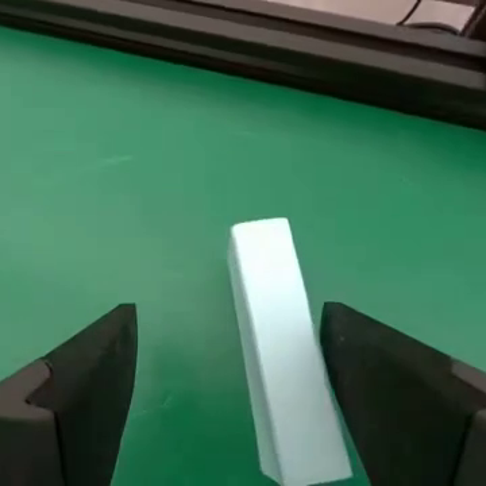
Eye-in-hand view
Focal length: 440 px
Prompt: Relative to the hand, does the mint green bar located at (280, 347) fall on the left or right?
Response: With the gripper as reference, the mint green bar located at (280, 347) sits to the right.

